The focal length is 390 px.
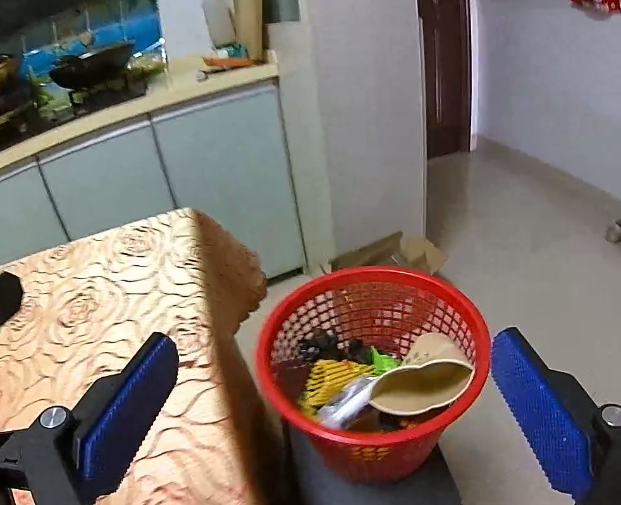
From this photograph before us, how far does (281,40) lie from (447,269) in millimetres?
978

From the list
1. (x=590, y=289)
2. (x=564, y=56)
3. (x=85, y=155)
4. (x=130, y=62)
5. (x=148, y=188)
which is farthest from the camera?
(x=564, y=56)

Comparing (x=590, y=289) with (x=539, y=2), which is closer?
(x=590, y=289)

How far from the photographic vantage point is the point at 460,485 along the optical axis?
74.0 cm

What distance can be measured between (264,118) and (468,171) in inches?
53.53

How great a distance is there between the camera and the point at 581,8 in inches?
46.31

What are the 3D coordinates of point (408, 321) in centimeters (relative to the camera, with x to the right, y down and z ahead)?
(10.9, 7.8, 42.1)

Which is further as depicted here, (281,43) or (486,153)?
(486,153)

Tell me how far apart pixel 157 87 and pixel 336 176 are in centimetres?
63.3

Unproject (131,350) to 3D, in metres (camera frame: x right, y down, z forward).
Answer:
(-0.175, 0.097, 0.345)

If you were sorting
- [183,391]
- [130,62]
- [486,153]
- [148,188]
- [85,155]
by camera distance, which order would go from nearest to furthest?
[183,391] < [85,155] < [148,188] < [130,62] < [486,153]

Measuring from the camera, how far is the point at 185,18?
1.292m

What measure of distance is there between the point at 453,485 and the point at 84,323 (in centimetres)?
44.8

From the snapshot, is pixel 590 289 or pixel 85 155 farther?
pixel 590 289

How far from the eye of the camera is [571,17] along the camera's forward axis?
1.251m

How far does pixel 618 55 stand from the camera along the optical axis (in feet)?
3.685

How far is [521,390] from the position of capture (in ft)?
0.300

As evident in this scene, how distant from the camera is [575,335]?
1.014 m

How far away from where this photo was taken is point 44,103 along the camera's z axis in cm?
121.9

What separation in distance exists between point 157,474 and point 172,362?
0.194 m

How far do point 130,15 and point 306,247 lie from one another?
1148mm

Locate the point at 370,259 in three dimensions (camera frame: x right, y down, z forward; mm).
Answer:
(176, 22, 1143)

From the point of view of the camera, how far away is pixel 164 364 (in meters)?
0.108
